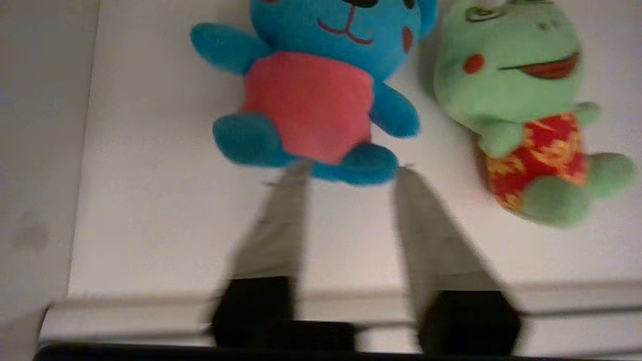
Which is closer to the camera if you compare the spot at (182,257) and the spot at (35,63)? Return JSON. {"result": "spot at (35,63)"}
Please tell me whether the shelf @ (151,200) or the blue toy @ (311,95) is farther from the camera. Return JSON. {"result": "shelf"}
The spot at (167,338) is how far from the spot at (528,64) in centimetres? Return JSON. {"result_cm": 31}
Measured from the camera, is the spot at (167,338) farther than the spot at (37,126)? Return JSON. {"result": true}
